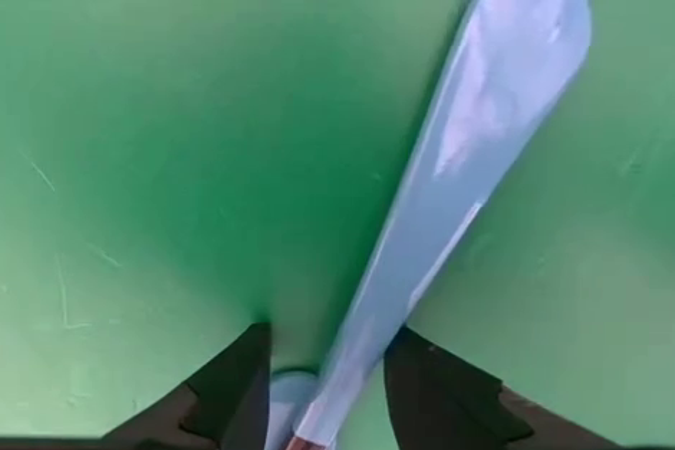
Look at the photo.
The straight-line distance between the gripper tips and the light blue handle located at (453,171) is 0.047 m.
